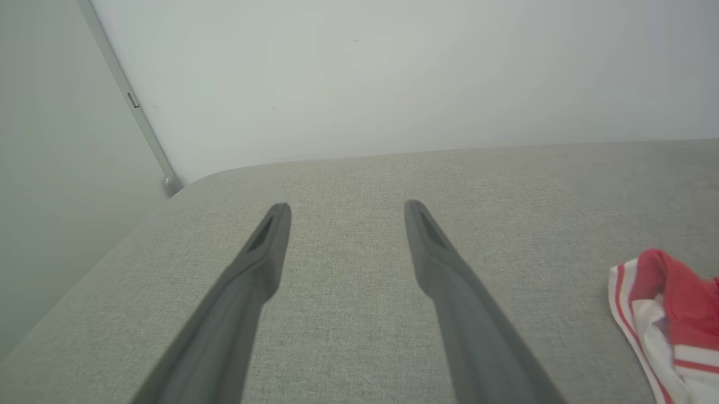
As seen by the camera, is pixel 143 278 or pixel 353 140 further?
pixel 353 140

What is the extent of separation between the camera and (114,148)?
0.657 meters

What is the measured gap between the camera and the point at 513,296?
0.217 m

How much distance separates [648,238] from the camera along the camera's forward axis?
0.241 metres

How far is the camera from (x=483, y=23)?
1.686 ft

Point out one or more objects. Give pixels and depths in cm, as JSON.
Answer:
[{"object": "shirt", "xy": [679, 304], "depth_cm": 15.8}]

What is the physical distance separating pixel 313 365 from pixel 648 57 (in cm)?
76.1

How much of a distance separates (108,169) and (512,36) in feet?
2.991

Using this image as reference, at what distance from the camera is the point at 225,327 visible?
6.5 centimetres

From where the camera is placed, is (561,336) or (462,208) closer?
(561,336)

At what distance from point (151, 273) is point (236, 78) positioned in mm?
501

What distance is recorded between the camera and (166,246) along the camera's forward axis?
33.6 cm

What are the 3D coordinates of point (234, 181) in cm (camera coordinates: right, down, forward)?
(-20.0, -3.3, 46.3)

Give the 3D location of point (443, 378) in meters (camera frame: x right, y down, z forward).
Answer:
(0.053, 0.111, 0.181)

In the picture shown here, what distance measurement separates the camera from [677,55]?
1.607 feet

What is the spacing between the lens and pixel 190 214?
38.9cm

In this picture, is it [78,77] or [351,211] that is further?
[78,77]

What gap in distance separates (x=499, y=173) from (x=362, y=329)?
26.7 cm
